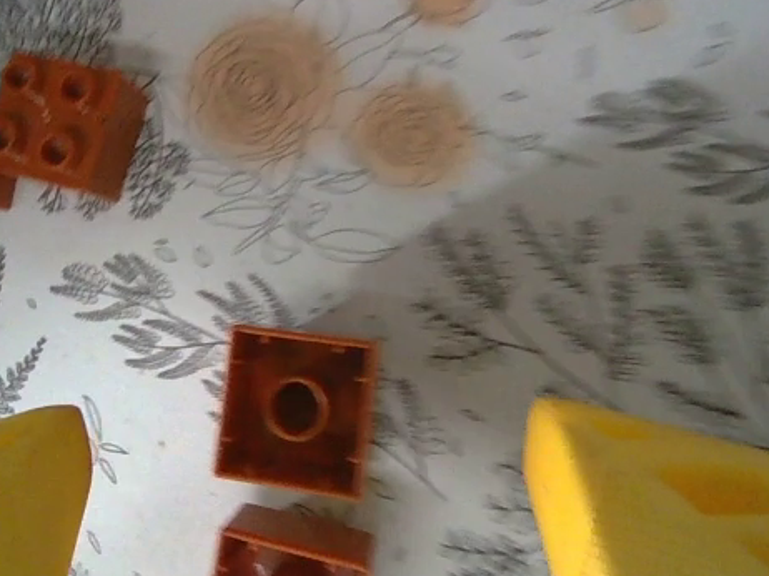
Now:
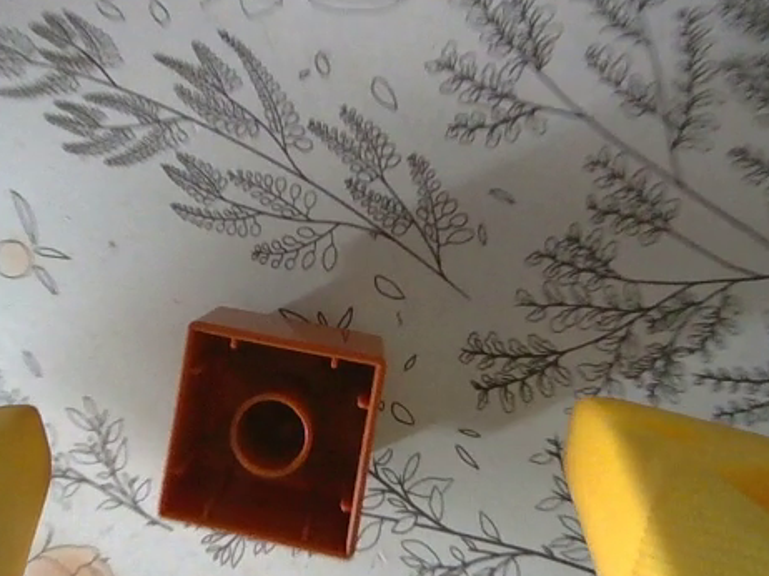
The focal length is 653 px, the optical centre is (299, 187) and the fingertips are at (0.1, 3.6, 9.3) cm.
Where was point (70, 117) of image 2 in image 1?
[133, 338]
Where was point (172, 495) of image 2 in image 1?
out of view
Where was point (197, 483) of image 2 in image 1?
out of view
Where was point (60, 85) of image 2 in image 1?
[126, 312]
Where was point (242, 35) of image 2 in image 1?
[266, 278]
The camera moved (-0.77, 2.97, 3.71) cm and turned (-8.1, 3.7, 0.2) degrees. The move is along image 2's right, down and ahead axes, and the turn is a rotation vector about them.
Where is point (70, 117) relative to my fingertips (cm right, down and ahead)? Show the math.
In image 1: (133, 338)
Lens distortion: small
With the camera's turn undone = (133, 338) rotated by (8.1, -3.7, -0.2) degrees = (92, 246)
Shift in y = 246 - 117 = 129 px
Pixels from centre = 246 - 187 = 59 px
Depth = (focal length * move down - pixels from centre * move ahead) / shift = (653 * 2.97 - 59 * 3.71) / 129 = (1939.41 - 218.89) / 129 = 1720.52 / 129 = 13.3 cm
Right of the camera = (x - centre x) * depth / focal length = (70 - 299) * 13.3 / 653 = -4.7 cm
Down from the camera = (y - centre y) * depth / focal length = (117 - 187) * 13.3 / 653 = -1.4 cm
From the fingertips = (right, down, depth) - fingertips = (-4.7, -1.4, 13.3) - (0.1, 3.6, 9.3) = (-4.8, -5.0, 4.0) cm
Between the fingers? no
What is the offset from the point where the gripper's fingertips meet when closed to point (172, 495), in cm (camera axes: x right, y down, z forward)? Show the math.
In image 1: out of view, so can't triangulate
Estimated depth ~ 10.4 cm
Right of the camera = (x - centre x) * depth / focal length = (172 - 299) * 10.4 / 653 = -2.0 cm
Down from the camera = (y - centre y) * depth / focal length = (495 - 187) * 10.4 / 653 = 4.9 cm
From the fingertips = (right, down, depth) - fingertips = (-2.0, 4.9, 10.4) - (0.1, 3.6, 9.3) = (-2.1, 1.3, 1.1) cm
Between the fingers? maybe
